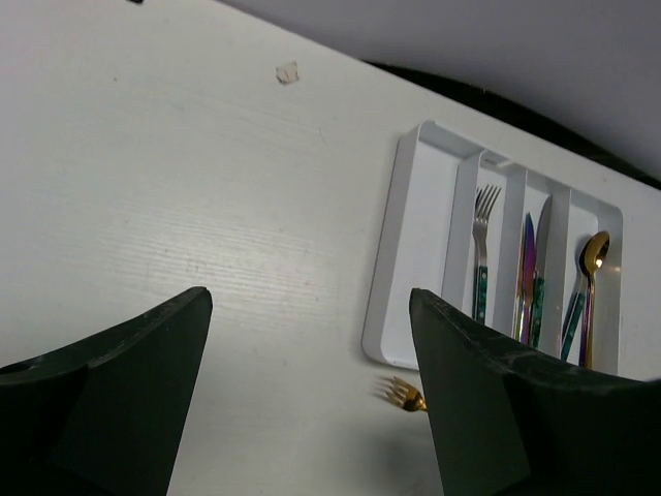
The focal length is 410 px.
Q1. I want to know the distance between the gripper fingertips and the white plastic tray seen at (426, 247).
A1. About 13.7 in

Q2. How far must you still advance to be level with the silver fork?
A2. About 11.8 in

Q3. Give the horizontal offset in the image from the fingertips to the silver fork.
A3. Right 8.4 in

